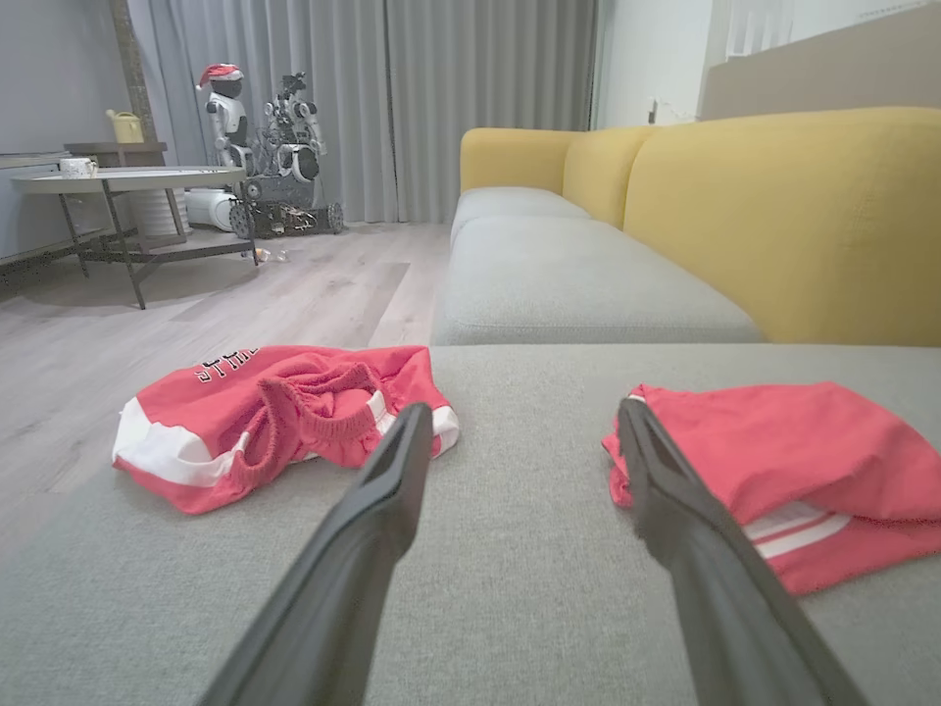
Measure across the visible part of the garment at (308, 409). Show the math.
Actual span ≈ 22.9 cm
Endpoints: (113, 457), (433, 380)
Apparent span = √((433 − 113)² + (457 − 380)²) = 329 px
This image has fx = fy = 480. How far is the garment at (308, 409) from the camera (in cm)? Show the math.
Depth = focal length × actual span ÷ apparent span = 480 × 22.9 ÷ 329 = 33.4 cm
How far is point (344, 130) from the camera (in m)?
3.392
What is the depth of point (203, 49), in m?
3.097
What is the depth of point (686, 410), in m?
0.352
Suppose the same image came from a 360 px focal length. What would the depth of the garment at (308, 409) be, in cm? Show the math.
Depth = focal length × actual span ÷ apparent span = 360 × 22.9 ÷ 329 = 25.1 cm
